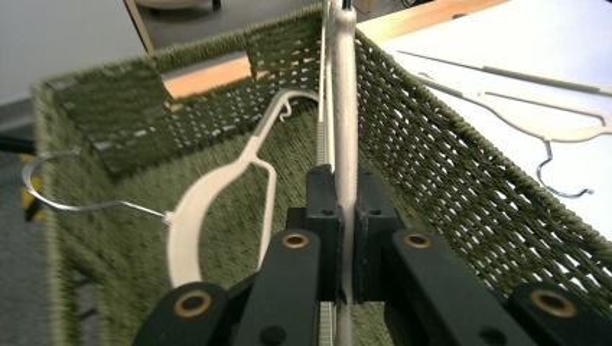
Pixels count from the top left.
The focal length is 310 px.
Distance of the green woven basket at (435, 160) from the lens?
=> 25.2 cm.
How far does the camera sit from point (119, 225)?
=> 27.8 cm.
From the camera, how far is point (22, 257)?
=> 90.8 cm.
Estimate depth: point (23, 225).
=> 96.8 cm.
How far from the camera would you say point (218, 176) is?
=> 23.9 cm.
